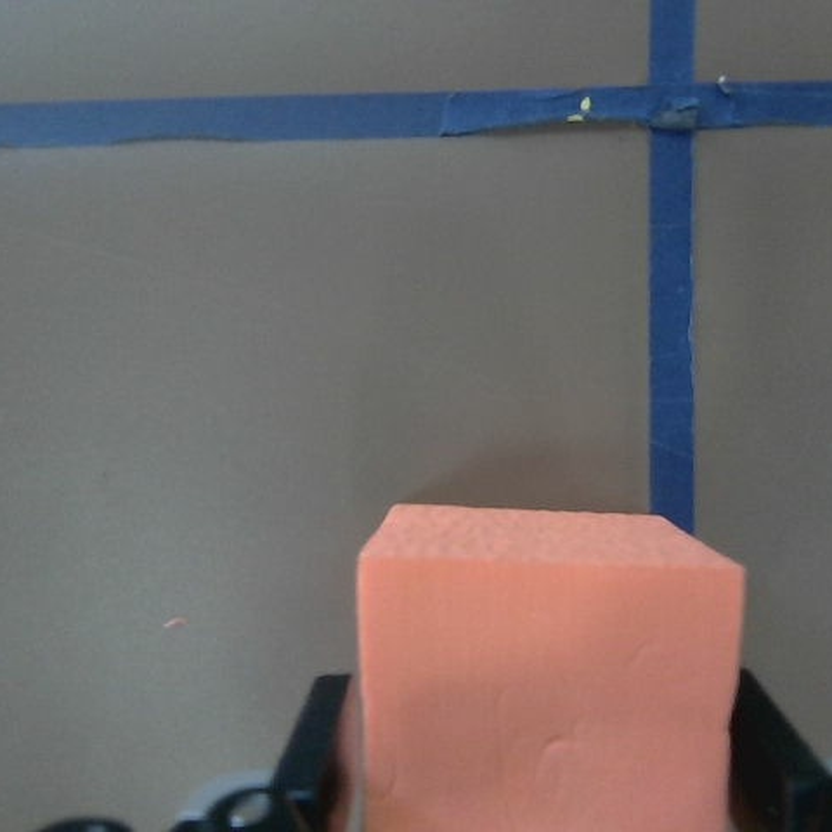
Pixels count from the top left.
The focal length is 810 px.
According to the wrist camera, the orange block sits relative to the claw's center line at 2.5 cm up.
